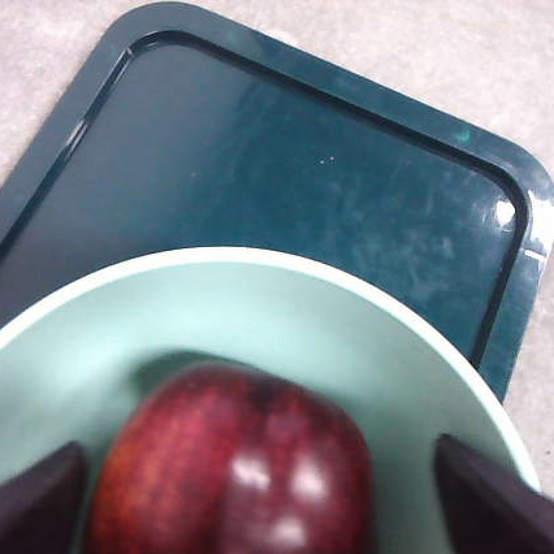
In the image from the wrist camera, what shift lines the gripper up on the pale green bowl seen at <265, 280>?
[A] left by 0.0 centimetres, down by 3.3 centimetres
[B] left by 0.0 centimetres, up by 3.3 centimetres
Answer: B
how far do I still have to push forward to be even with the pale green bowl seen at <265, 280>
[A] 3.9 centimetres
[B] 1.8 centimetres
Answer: B
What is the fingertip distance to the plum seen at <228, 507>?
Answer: 2.0 centimetres
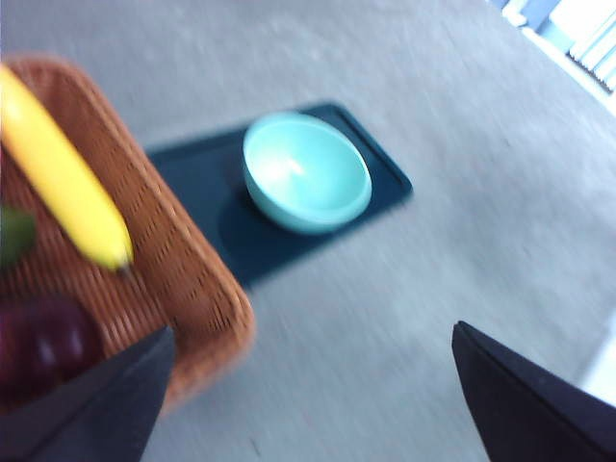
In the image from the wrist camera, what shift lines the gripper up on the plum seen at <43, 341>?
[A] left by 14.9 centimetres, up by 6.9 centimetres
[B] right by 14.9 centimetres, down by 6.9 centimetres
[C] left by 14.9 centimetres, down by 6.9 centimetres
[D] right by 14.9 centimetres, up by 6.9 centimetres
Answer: C
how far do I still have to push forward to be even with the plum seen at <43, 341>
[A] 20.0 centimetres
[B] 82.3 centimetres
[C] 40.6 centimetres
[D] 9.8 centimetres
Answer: D
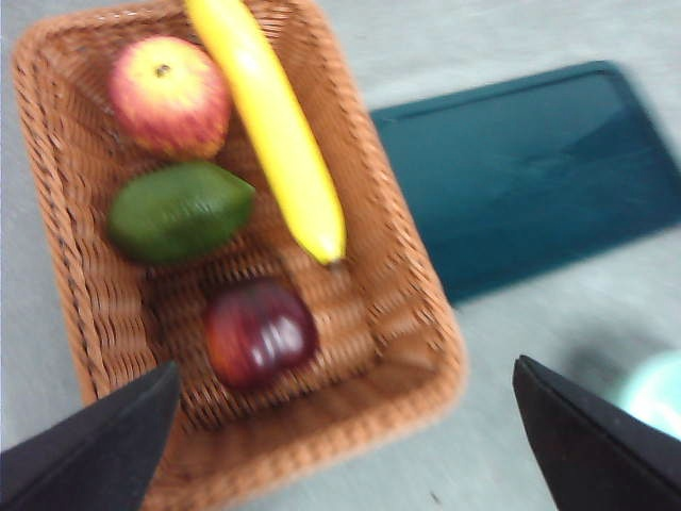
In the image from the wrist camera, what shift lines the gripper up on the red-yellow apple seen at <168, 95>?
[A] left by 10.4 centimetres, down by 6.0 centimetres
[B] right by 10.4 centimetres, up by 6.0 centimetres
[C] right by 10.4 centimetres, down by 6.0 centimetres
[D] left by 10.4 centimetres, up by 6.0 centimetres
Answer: D
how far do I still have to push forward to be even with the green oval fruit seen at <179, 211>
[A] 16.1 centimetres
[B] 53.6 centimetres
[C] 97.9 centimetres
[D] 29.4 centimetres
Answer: A
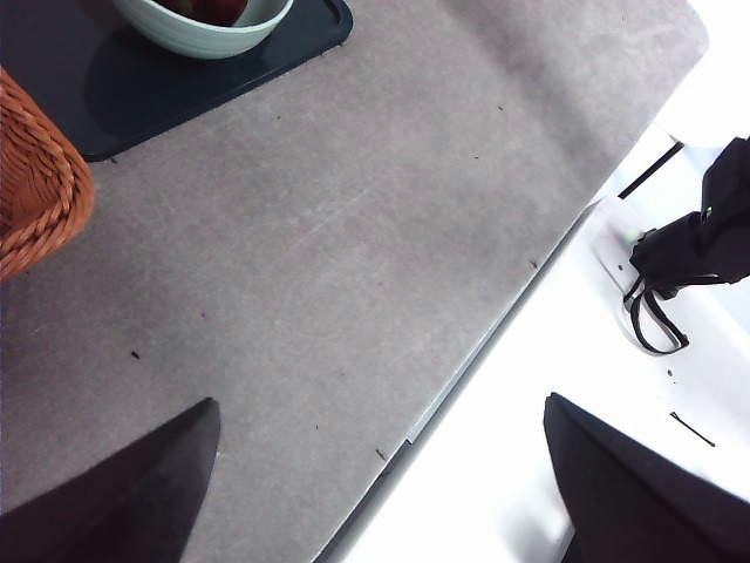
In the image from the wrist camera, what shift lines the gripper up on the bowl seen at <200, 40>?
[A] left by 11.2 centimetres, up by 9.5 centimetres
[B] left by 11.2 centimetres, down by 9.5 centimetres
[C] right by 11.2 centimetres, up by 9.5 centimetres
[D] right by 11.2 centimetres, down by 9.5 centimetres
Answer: A
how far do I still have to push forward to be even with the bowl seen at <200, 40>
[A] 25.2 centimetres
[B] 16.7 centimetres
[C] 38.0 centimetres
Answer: A
